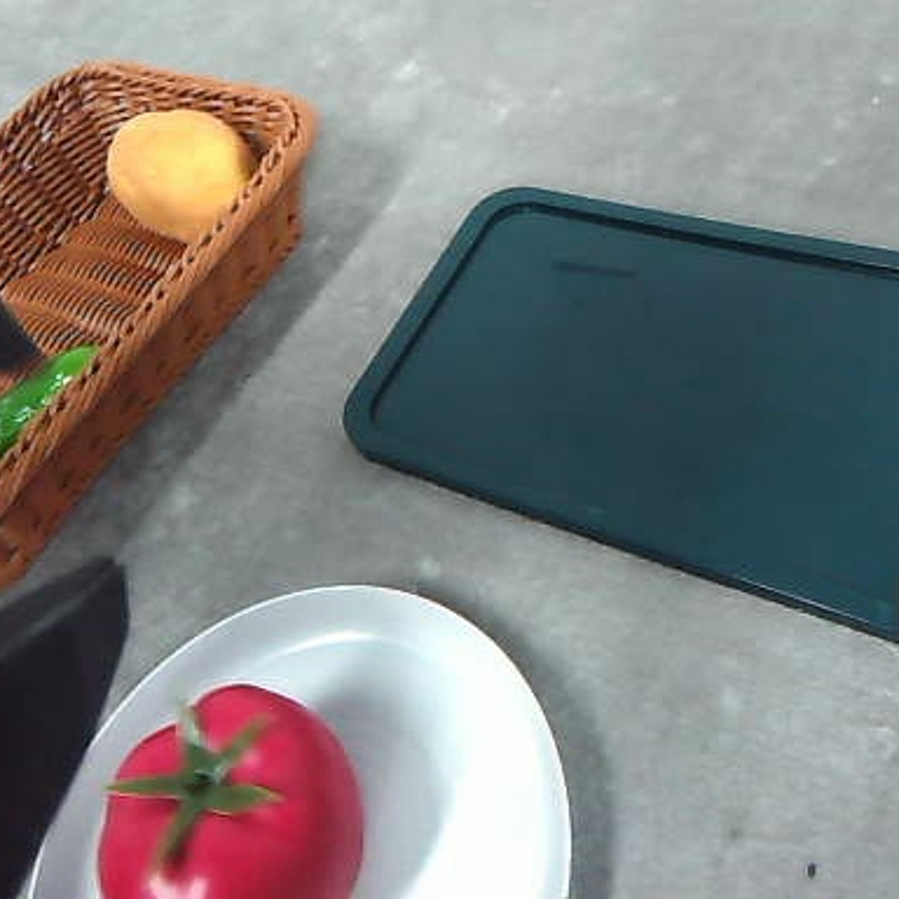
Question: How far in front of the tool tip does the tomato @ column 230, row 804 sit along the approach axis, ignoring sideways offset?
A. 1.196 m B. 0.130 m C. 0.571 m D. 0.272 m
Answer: B

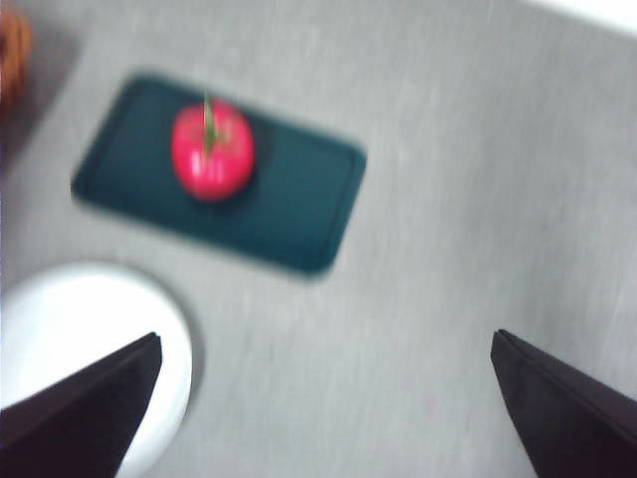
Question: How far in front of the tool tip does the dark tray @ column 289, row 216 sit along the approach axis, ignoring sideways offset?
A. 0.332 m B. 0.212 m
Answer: A

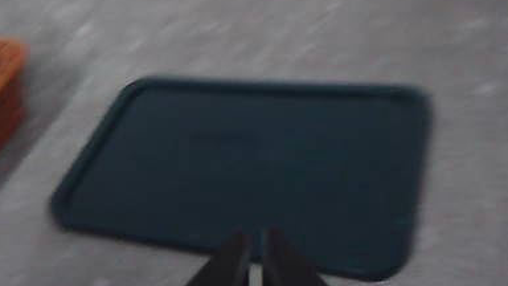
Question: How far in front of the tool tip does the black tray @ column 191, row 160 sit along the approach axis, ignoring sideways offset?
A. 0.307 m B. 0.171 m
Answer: A

